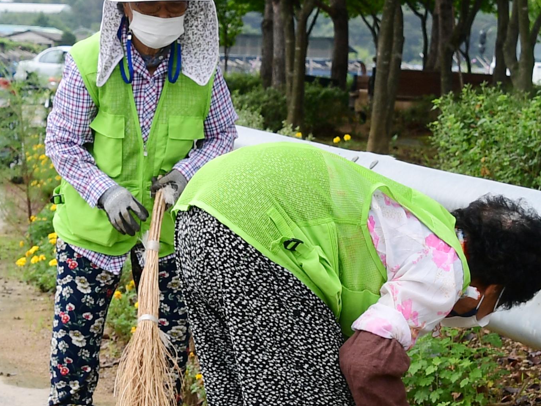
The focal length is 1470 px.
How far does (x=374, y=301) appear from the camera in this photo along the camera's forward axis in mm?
3503

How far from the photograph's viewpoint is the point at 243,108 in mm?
17152

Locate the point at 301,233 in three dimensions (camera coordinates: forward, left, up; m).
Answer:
(3.43, -0.07, -0.07)

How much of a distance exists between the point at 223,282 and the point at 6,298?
5597 millimetres

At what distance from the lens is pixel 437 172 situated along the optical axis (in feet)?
17.3

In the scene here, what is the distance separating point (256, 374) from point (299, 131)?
32.6ft

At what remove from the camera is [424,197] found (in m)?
3.54

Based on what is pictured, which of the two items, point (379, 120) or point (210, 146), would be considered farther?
point (379, 120)

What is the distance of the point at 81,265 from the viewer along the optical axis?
5001 mm

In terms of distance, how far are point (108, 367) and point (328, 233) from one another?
3.76 meters

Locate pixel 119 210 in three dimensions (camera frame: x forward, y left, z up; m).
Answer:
(4.66, 0.48, -0.02)

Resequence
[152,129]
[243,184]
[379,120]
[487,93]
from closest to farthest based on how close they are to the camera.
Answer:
1. [243,184]
2. [152,129]
3. [487,93]
4. [379,120]

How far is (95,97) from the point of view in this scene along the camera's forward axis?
486cm

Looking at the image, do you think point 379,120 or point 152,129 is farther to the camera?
point 379,120

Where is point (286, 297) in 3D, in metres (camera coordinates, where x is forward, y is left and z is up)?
(3.45, -0.04, -0.22)

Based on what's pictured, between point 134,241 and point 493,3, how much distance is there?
3188cm

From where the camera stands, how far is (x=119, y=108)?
490cm

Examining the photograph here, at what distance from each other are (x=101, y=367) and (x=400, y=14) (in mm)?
20169

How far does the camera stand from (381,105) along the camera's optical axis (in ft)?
59.2

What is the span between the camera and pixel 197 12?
16.3ft

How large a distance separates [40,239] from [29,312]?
5.21 feet

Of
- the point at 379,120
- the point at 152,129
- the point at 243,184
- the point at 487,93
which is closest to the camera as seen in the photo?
the point at 243,184

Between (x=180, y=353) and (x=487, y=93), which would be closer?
(x=180, y=353)
